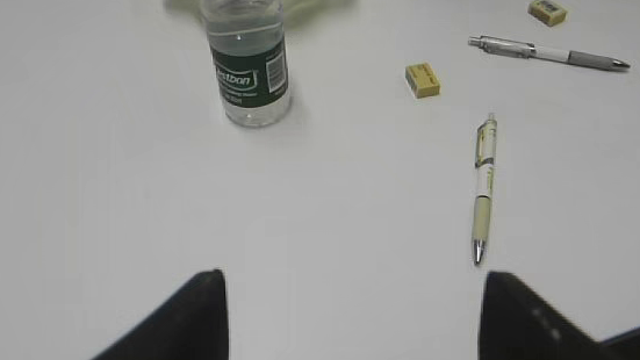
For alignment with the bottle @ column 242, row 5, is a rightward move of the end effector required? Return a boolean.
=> false
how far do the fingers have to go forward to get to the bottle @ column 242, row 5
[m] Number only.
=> 0.313
